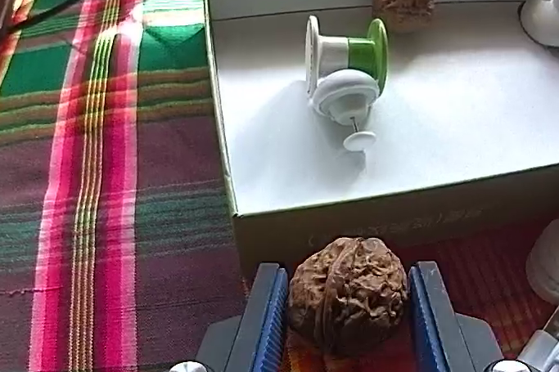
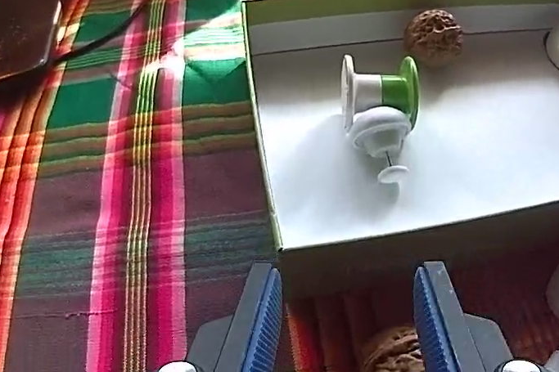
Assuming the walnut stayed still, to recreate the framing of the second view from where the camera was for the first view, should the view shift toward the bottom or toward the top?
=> toward the bottom
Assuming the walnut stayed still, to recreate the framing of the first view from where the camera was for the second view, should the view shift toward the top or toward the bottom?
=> toward the top
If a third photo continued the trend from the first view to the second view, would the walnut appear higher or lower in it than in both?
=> higher
